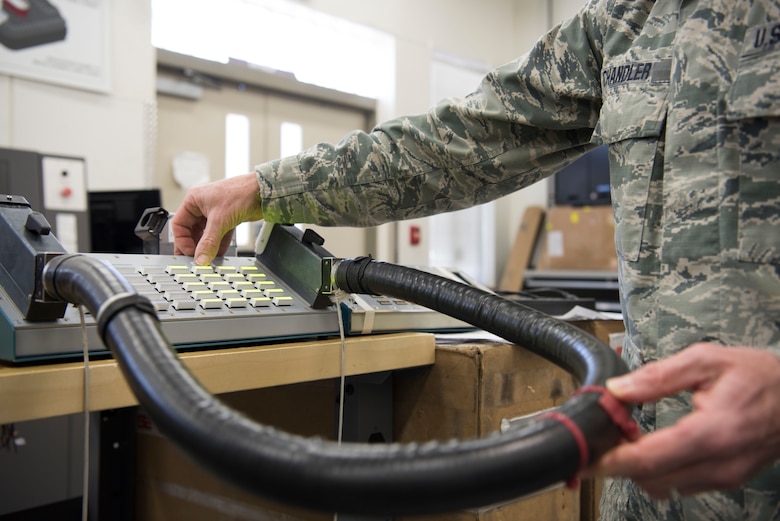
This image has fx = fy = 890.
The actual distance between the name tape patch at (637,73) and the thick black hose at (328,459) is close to 73.1 centimeters.
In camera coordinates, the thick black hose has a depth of 81.3 centimeters.
